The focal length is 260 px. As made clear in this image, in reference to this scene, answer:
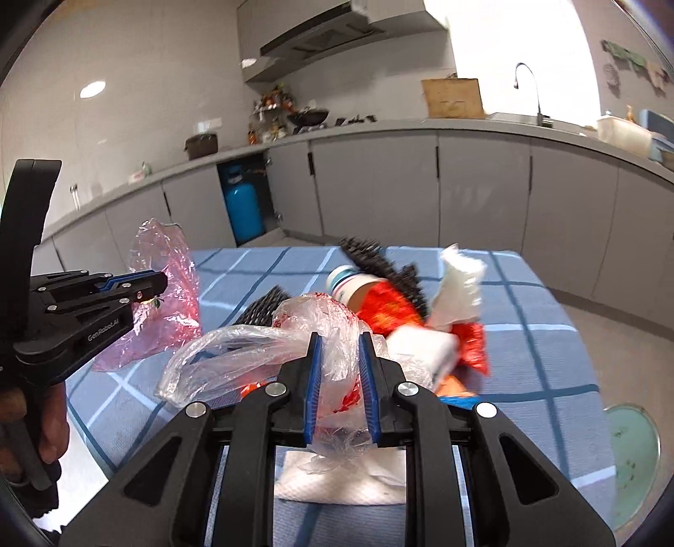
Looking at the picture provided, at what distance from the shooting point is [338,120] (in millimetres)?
1471

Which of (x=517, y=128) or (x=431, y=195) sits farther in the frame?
(x=431, y=195)

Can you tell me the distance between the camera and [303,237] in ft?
6.365

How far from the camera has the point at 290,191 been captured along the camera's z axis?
1784mm

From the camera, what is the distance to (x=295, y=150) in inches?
61.10

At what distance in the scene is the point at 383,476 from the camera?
0.146 metres

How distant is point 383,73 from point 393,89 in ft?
0.517

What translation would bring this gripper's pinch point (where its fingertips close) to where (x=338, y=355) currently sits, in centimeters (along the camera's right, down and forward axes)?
(0.0, 0.5, 0.3)

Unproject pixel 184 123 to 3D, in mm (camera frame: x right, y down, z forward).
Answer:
(-1247, -1249, 1573)

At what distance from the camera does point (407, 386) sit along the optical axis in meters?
0.077

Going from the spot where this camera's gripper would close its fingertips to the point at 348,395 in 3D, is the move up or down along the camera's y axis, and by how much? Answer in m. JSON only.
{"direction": "down", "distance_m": 0.025}

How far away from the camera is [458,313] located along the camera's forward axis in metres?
0.199

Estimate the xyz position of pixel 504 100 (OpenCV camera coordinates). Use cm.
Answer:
(100.1, -105.8, 104.1)

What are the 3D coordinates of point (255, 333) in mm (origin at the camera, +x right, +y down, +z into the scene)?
(-42, 29, 128)

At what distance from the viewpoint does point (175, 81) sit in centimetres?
134.7

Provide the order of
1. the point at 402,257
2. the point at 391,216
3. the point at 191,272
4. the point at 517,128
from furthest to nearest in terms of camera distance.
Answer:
the point at 391,216
the point at 517,128
the point at 402,257
the point at 191,272

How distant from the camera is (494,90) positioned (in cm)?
104.9

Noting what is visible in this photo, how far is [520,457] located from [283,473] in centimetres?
18.4

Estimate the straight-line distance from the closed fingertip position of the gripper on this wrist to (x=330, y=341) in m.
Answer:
0.008

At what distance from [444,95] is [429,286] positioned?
54.33 inches

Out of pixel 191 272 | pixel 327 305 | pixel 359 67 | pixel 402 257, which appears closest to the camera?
pixel 327 305

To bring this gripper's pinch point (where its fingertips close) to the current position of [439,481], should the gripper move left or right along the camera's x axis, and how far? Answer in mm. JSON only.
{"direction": "right", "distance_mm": 22}

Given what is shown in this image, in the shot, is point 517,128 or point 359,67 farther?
point 359,67

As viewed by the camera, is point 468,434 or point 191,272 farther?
point 191,272

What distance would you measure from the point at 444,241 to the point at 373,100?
1.218 meters

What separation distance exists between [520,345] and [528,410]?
0.092 m

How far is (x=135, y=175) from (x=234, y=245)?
3.051ft
